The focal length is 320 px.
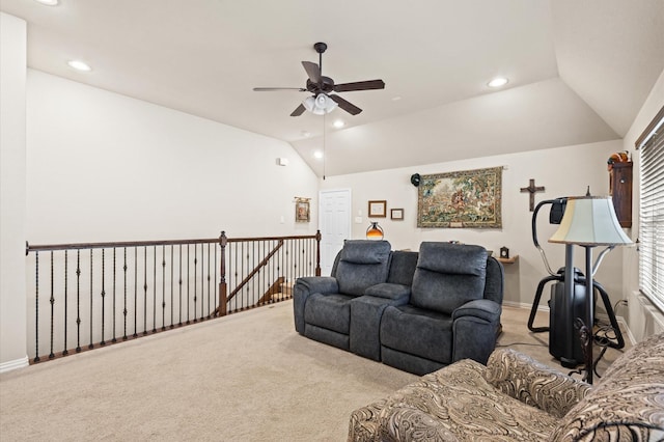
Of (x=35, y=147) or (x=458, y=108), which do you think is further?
(x=458, y=108)

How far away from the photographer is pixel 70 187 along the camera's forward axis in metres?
3.78

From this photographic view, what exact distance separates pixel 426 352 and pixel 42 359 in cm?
333

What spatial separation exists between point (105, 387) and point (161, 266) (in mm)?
2408

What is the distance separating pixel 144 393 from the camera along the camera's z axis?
90.5 inches

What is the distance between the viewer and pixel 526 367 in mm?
1496

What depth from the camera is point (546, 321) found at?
13.4 ft

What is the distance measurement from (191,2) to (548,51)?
125 inches

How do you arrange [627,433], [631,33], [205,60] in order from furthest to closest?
[205,60] → [631,33] → [627,433]

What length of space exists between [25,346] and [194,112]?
3492 mm

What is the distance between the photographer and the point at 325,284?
3.54 meters

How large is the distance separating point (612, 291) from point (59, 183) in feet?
22.7

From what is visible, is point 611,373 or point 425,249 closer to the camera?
point 611,373

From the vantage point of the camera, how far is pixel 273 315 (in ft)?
14.0

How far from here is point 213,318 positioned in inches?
165

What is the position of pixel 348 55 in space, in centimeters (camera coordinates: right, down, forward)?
(16, -163, 316)

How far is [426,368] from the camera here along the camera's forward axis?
250cm

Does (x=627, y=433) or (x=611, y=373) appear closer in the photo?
(x=627, y=433)

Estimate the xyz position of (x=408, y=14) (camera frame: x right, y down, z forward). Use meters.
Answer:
(0.61, -1.64, 2.54)

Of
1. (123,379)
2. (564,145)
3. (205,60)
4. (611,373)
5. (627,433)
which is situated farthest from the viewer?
(564,145)

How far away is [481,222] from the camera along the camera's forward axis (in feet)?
16.9

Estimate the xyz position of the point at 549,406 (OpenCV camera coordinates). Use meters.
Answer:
(0.92, 0.78, 1.35)

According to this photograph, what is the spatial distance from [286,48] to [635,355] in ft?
10.5
